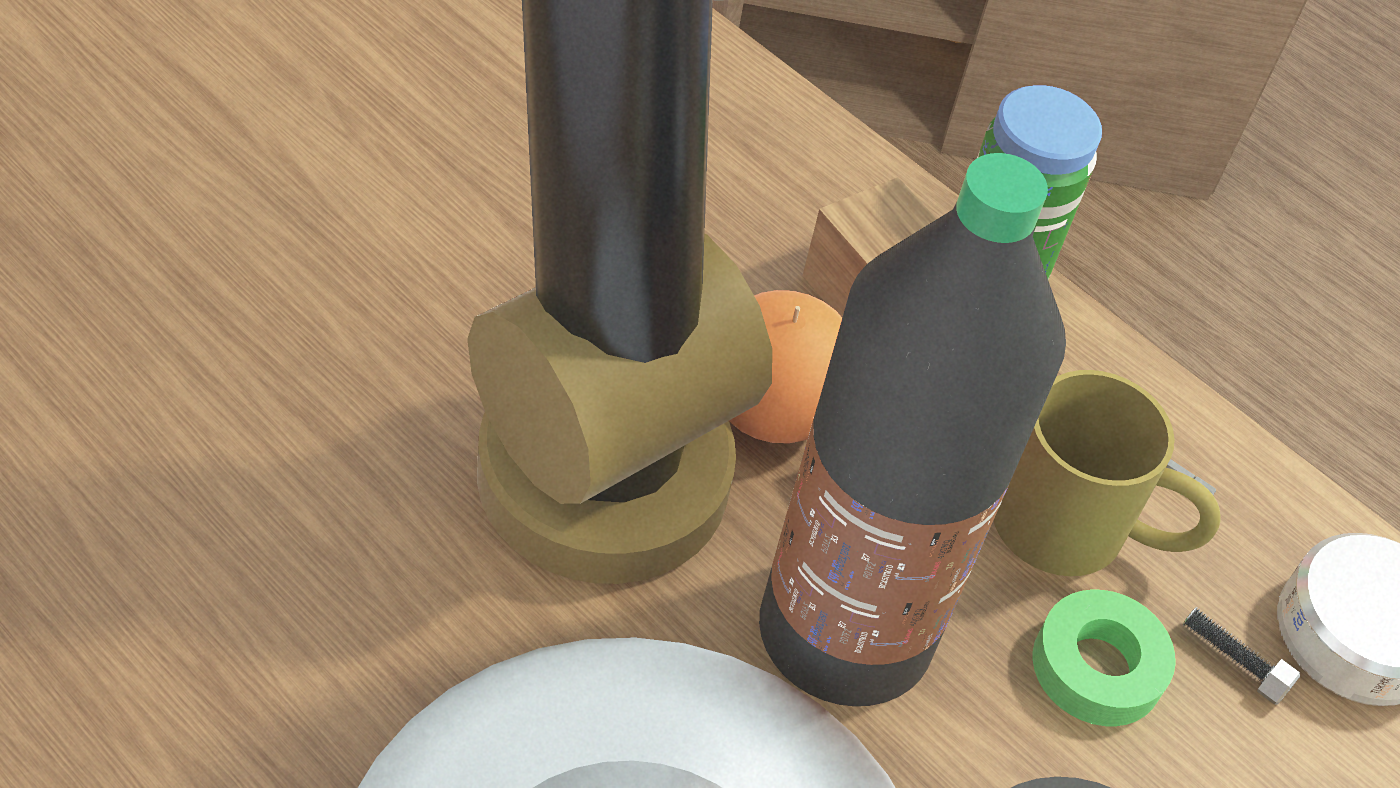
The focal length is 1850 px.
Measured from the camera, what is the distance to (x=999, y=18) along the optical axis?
79.97 inches

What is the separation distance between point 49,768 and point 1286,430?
4.928 feet

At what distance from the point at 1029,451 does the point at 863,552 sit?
0.157 meters

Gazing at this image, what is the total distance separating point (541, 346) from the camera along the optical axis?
80.9 centimetres

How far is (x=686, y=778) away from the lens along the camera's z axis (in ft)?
2.773

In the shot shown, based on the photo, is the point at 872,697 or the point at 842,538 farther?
the point at 872,697

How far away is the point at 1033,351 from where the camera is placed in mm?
703

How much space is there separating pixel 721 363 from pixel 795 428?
10.5cm

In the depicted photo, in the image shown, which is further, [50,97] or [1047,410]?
[50,97]

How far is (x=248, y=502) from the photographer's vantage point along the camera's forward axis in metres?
0.912

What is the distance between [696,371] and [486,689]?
174 millimetres

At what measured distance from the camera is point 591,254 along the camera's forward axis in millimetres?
778

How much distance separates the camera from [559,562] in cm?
89.5

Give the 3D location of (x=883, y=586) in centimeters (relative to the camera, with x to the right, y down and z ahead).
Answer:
(7.9, 8.3, 80.1)

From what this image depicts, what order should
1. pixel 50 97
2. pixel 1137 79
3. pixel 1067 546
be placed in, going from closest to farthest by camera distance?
1. pixel 1067 546
2. pixel 50 97
3. pixel 1137 79

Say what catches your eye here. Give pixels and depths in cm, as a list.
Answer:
- bottle (914, 441): 72.2 cm
- mug (1082, 507): 90.0 cm

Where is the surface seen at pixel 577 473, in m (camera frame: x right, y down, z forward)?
(-0.055, 0.036, 0.833)

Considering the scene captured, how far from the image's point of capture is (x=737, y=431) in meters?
0.978
